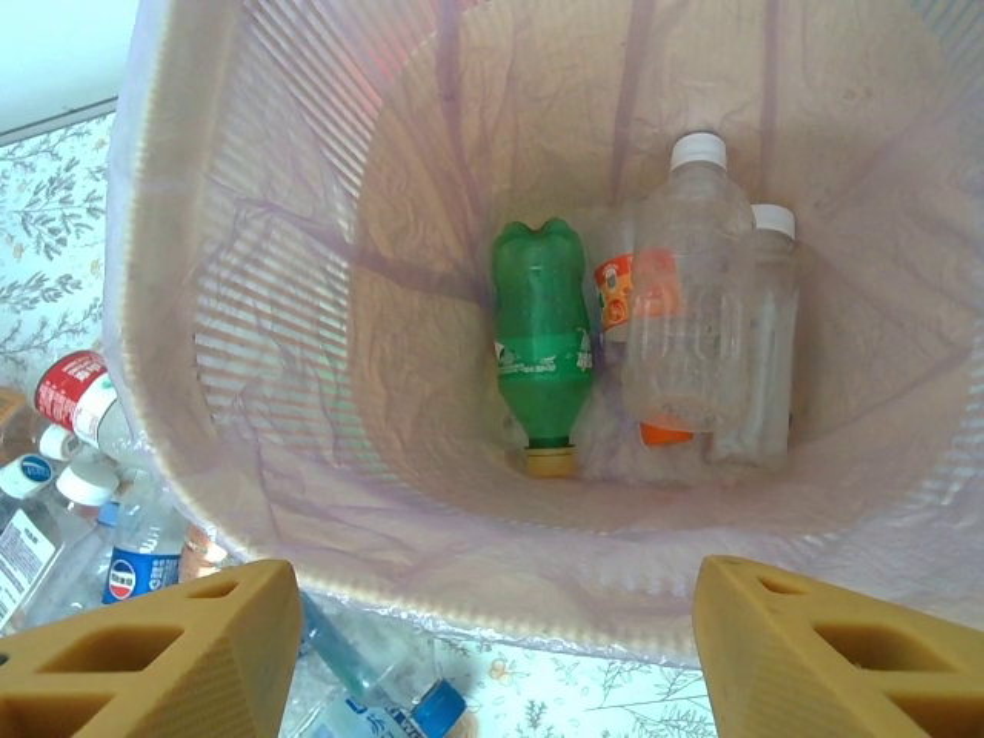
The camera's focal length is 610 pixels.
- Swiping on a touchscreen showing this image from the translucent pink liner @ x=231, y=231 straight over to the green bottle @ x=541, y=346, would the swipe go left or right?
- right
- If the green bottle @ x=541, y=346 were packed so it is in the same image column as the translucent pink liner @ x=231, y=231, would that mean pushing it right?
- no
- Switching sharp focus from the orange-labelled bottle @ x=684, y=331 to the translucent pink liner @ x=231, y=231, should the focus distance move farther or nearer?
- nearer
